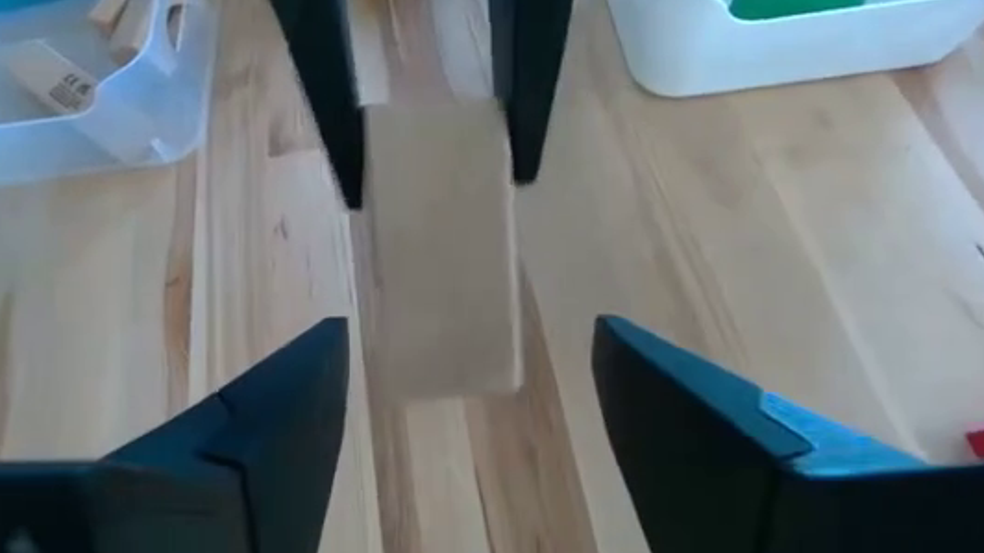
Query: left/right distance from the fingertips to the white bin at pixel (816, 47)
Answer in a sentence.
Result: That's 7.6 inches right.
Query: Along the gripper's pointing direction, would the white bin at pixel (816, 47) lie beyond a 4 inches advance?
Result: yes
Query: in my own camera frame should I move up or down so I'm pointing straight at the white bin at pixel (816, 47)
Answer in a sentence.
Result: Move up in the image.
